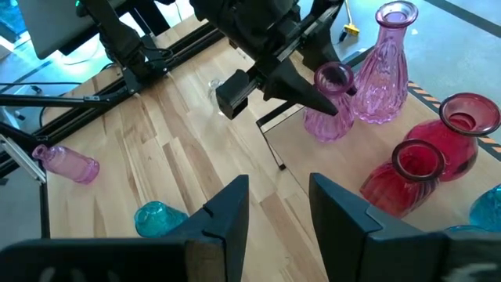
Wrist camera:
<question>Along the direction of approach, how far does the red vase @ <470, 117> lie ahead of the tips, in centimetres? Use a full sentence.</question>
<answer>In the gripper's forward direction, the gap from the tips to the red vase @ <470, 117> measures 11.6 cm.</answer>
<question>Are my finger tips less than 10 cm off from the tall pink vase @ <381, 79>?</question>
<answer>no</answer>
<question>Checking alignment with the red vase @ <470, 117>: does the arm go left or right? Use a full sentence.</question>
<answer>Relative to the end effector, the red vase @ <470, 117> falls on the right.</answer>
